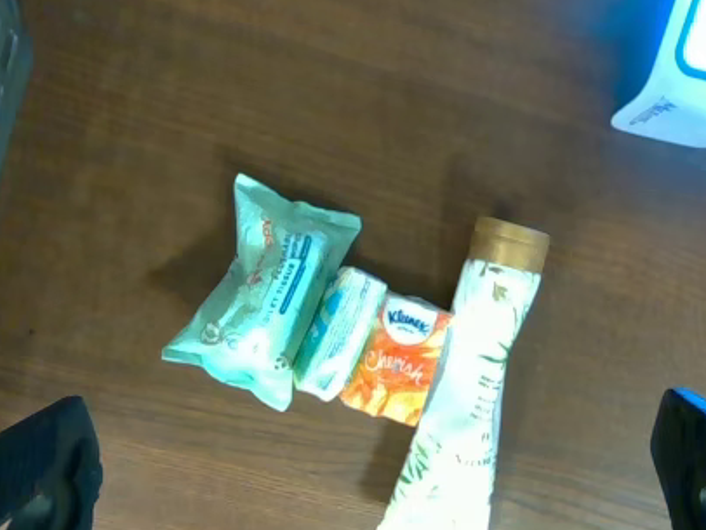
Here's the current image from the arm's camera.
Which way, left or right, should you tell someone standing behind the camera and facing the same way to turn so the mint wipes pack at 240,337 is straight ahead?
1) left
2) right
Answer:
1) left
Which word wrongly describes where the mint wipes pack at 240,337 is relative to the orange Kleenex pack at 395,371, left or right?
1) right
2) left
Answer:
1) right
